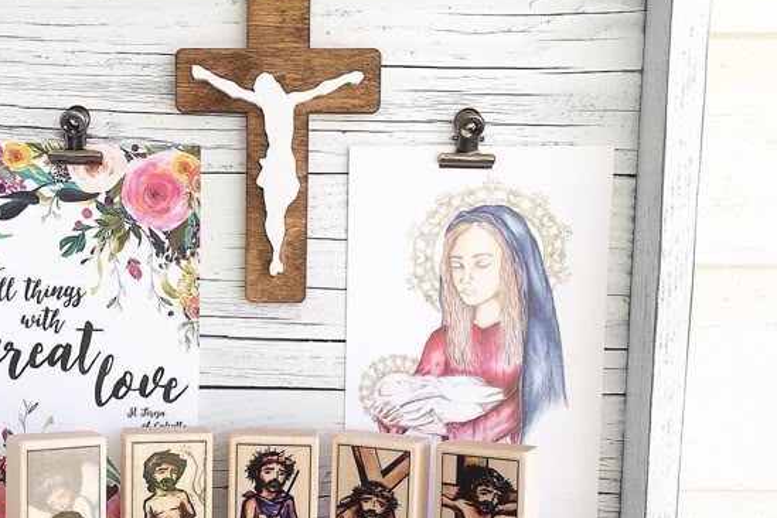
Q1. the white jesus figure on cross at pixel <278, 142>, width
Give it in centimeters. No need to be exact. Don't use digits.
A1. eight centimetres

